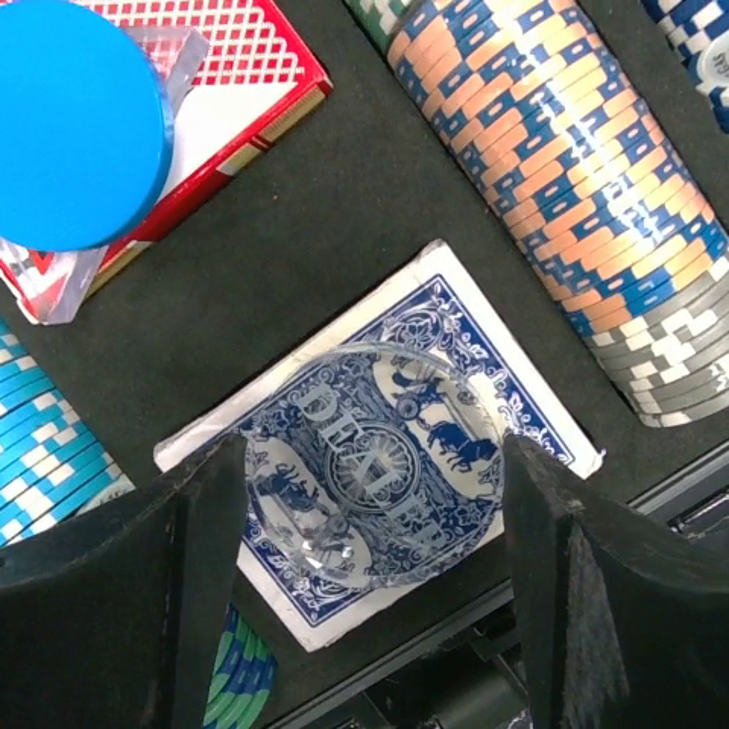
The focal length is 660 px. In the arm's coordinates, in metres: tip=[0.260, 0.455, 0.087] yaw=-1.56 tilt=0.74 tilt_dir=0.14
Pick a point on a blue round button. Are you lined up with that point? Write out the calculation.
Blue round button: at (50, 105)
Going straight down, the gripper lands at: (378, 441)
Error right in the picture ≈ -0.062 m
Error up in the picture ≈ 0.074 m
Picture right, in the arm's axes = (cos(yaw), sin(yaw)) = (cos(-1.56), sin(-1.56)) = (0.011, -1.000)
Picture up, in the arm's axes = (-sin(yaw), cos(yaw)) = (1.000, 0.011)
Move = error right * picture right + error up * picture up = -0.062 * (0.011, -1.000) + 0.074 * (1.000, 0.011) = (0.073, 0.063) m
Target = tip + move = (0.260, 0.455) + (0.073, 0.063) = (0.333, 0.518) m
Length of the move = sqrt(0.073^2 + 0.063^2) = 0.096 m
Lined up (within 0.02 m)? 0.096 >= 0.02, so no
